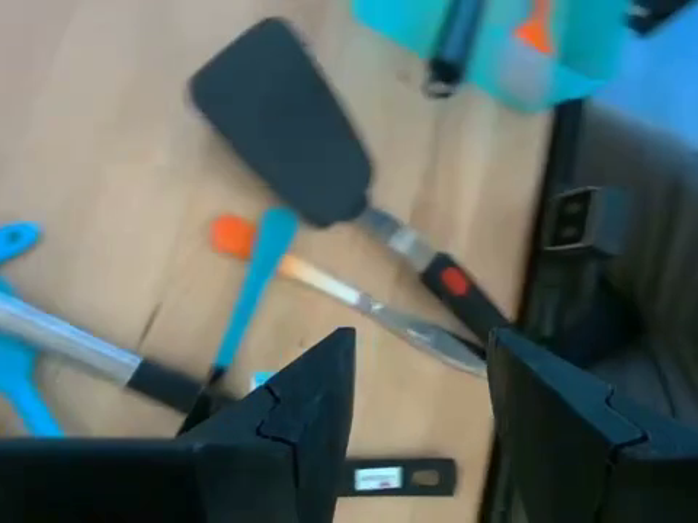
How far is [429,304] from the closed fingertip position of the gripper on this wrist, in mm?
222

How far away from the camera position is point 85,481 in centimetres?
3.7

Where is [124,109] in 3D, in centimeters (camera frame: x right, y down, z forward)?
(-13.6, -9.2, 29.3)

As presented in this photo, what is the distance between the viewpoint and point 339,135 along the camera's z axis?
30.2 centimetres

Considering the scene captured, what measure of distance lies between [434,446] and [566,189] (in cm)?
22.2

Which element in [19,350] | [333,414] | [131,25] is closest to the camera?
[333,414]

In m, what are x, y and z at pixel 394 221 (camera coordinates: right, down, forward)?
(0.032, -0.027, 0.319)

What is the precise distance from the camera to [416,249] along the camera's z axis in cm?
31.3

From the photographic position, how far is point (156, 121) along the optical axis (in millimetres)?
297

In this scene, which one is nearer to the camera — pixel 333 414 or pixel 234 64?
pixel 333 414

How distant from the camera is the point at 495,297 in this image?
0.341 m

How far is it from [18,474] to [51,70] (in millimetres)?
317

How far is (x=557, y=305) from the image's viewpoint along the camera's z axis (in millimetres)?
340

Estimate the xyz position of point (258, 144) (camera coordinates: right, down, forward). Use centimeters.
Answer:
(-5.2, -6.8, 27.7)

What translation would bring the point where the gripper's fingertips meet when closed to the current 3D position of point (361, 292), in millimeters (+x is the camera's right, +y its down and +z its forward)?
(-8, 1, 203)

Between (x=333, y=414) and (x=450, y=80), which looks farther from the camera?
(x=450, y=80)

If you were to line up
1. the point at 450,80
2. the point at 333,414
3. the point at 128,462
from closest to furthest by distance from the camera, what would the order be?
1. the point at 128,462
2. the point at 333,414
3. the point at 450,80

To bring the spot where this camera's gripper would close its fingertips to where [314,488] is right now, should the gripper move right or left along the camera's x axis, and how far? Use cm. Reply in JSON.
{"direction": "left", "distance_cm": 2.2}

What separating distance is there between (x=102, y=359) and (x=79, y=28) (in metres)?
0.199

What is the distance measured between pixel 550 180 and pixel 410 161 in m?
0.120

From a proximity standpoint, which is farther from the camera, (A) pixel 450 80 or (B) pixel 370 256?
(B) pixel 370 256

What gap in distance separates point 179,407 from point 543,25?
1.294 ft

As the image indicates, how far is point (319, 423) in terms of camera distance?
0.225 feet

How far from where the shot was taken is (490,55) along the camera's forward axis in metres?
0.324

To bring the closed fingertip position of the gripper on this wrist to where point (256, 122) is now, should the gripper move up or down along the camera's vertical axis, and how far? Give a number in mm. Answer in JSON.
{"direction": "up", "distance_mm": 100}

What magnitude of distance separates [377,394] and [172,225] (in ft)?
0.549

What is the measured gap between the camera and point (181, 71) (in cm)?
30.5
